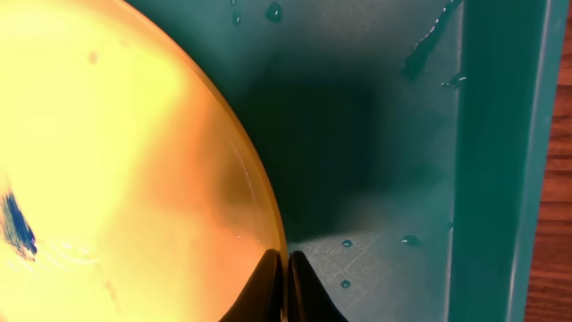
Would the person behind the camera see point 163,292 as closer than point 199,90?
No

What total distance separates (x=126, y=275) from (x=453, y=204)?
4.96 inches

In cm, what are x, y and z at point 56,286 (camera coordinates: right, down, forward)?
(-9.8, 5.5, 12.5)

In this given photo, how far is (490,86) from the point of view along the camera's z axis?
8.2 centimetres

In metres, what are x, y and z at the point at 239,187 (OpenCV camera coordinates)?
(-0.015, 0.010, 0.101)

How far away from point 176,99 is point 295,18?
0.046 m

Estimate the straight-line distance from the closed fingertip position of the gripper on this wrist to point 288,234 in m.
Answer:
0.015

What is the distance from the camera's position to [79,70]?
0.097 meters

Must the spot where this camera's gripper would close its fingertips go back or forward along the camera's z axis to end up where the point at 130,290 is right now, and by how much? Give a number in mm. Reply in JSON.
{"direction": "forward", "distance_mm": 24}

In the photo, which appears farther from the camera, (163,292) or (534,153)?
(163,292)

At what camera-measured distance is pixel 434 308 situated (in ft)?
0.352

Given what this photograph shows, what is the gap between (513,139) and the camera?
0.082 meters

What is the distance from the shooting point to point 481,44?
8.0 cm

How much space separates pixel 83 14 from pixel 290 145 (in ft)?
0.260

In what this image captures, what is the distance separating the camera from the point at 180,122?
9.8 centimetres

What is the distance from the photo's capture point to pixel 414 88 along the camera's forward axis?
88 mm

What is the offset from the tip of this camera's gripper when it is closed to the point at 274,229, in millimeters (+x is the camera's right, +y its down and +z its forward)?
(-3, -10, 10)

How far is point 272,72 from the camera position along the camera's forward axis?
92 millimetres

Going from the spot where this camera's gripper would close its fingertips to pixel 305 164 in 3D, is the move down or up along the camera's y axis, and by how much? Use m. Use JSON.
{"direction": "up", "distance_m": 0.033}

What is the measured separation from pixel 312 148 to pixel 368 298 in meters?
0.063

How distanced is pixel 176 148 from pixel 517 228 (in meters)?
0.112

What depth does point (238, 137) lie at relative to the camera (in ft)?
0.320

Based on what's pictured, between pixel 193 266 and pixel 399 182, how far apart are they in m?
0.081

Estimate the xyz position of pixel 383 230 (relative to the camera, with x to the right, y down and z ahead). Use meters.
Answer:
(0.035, 0.025, 0.102)

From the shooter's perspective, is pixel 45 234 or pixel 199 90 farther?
pixel 45 234
